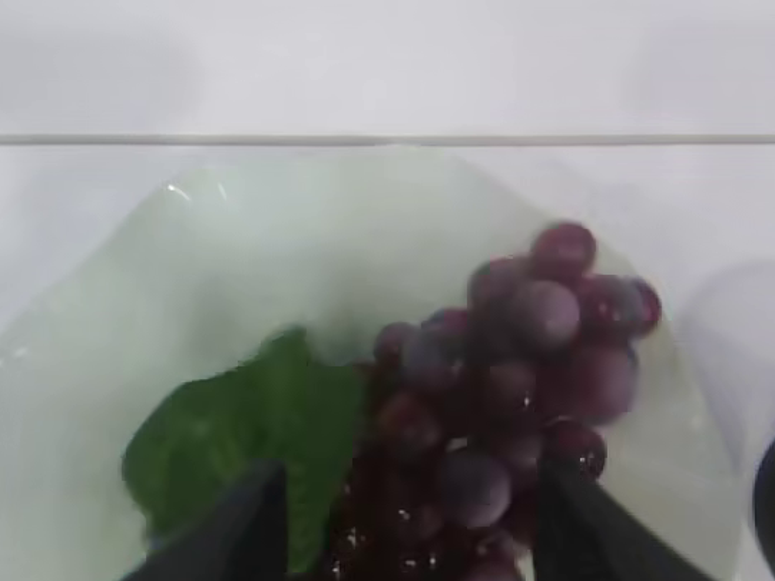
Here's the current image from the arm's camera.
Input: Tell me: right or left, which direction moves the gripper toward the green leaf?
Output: left
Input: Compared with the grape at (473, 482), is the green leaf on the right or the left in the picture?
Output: left
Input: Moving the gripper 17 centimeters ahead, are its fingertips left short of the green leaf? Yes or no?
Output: no
